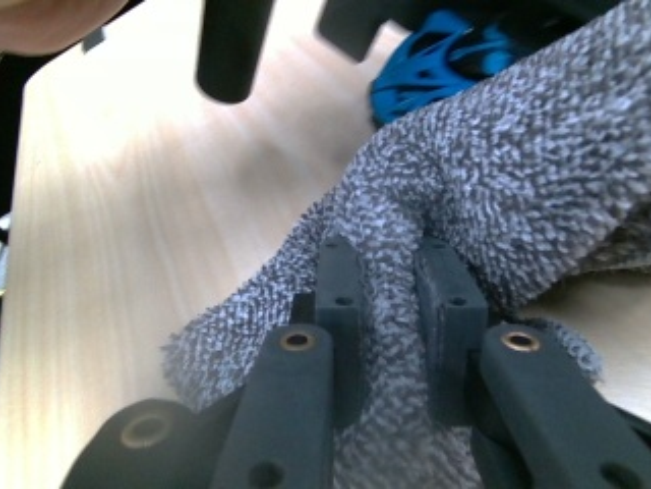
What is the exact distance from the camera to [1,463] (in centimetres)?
15.9

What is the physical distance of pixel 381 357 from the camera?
3.20 inches

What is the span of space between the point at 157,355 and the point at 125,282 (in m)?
0.045

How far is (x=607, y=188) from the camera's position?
0.233 feet

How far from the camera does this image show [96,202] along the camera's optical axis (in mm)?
233

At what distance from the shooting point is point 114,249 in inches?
8.05

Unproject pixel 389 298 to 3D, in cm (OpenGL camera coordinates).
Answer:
(1.3, -1.1, -8.7)

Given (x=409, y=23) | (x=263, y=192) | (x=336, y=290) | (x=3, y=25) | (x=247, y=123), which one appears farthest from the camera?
(x=247, y=123)

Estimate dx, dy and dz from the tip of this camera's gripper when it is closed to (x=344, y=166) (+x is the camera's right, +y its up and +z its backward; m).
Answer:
(-0.005, 0.038, -0.065)

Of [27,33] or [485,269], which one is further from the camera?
[27,33]

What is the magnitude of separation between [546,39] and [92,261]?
198 mm

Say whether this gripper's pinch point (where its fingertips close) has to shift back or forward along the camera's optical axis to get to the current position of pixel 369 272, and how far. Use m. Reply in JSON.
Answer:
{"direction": "back", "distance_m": 0.021}

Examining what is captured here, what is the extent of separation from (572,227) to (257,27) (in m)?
0.128

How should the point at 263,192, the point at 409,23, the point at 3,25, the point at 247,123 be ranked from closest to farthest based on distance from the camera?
1. the point at 409,23
2. the point at 3,25
3. the point at 263,192
4. the point at 247,123

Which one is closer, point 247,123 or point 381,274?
point 381,274

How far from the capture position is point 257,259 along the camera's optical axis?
0.167m

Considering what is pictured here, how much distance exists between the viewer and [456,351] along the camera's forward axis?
7.3 centimetres

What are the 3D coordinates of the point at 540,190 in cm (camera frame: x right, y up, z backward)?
(3.9, 1.0, -7.8)

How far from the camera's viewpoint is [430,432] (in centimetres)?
7.6

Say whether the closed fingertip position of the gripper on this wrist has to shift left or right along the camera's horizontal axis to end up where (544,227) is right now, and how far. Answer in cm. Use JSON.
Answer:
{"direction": "right", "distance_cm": 2.6}

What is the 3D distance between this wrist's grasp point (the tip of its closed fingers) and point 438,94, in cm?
7.2

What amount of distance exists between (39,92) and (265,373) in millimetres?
402

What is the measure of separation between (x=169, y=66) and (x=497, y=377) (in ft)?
0.989

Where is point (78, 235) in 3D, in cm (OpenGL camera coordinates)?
(-12.2, 0.5, -22.3)

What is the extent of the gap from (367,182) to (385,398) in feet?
0.158

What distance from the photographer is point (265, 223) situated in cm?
17.6

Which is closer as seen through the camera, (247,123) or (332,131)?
(332,131)
